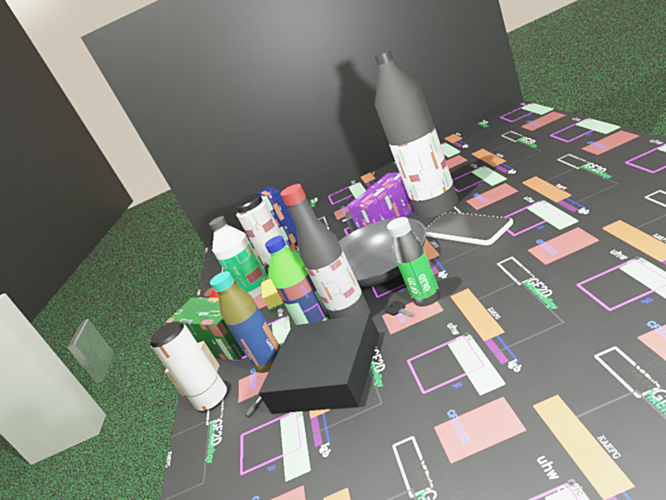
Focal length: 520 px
- Quick check: how far is the bottle seen at [294, 283] from the can seen at [188, 365] in centimetres?
- ~18.8cm
- Tell me the depth offset from the can seen at [188, 365] to the phone seen at [469, 227]. Answer in centimetres.
- ~16.7cm
- Could you tell me how far apart the point at [280, 222] and the phone seen at [469, 227] really are in centimetres?
- ~42.7cm
- Please compare the point at [496, 41] and the bottle seen at [294, 283] and say which is nearer to the camera.
- the bottle seen at [294, 283]
- From the camera, how far is the point at [205, 240] in centimetres?
- ~140.4cm
